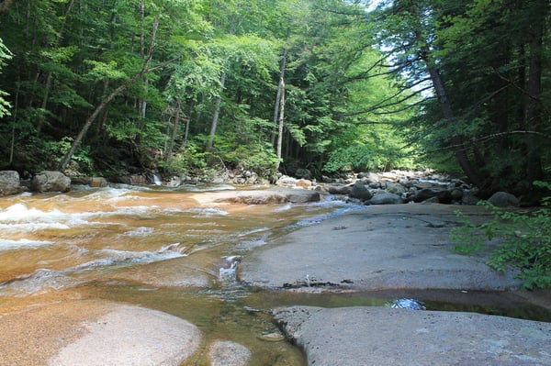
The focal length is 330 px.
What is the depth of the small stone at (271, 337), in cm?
235.0
